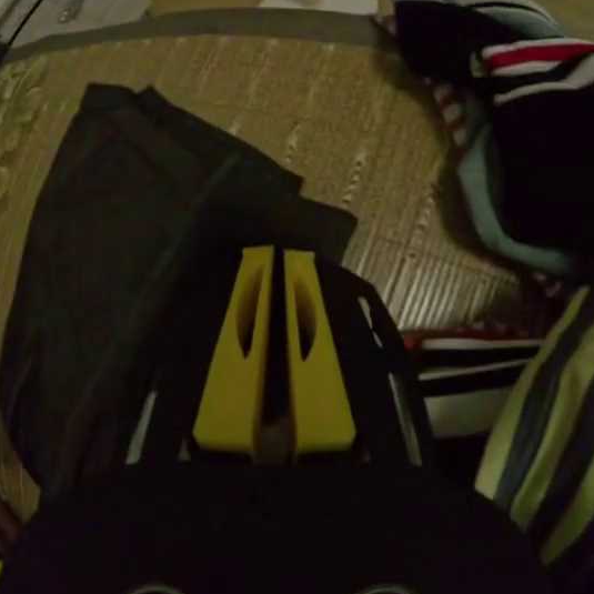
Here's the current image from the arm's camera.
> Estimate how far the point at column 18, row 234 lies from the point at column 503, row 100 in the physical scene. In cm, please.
I'd say 46.3 cm.
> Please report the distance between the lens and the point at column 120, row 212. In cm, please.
Its depth is about 21.7 cm.
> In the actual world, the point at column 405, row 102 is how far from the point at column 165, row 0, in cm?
Straight line: 130.1 cm.
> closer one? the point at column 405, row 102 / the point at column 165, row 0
The point at column 405, row 102 is closest.
